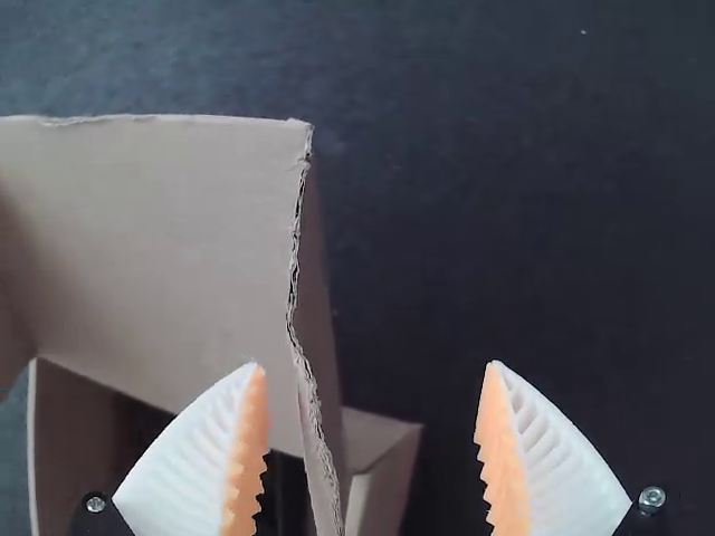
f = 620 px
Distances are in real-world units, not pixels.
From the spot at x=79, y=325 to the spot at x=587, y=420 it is 22.7 centimeters.
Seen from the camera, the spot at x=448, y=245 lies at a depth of 28.9 centimeters.
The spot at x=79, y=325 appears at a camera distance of 22.4 centimeters.
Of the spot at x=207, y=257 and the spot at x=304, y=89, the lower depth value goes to the spot at x=207, y=257.
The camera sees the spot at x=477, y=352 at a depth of 28.2 centimeters.
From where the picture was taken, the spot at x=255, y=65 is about 32.6 centimeters away.
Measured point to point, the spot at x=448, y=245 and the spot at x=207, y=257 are 13.8 centimeters apart.
